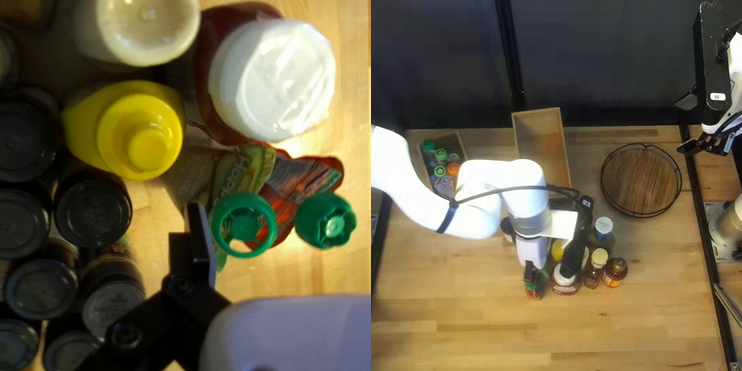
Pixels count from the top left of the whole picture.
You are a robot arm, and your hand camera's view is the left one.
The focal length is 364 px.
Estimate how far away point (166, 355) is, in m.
0.104
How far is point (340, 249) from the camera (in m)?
0.400
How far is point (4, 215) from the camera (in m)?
0.194
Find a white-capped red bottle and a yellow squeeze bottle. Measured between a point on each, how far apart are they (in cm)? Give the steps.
White-capped red bottle: pixel (271, 82), depth ≈ 15.7 cm
Yellow squeeze bottle: pixel (141, 138), depth ≈ 14.7 cm
Gap in the image plane ≈ 6.1 cm
Depth gap = 15.7 - 14.7 = 1.0 cm
Straight-line distance = √(gap in the image plane² + depth gap²) = √(6.1² + 1.0²) = 6.2 cm
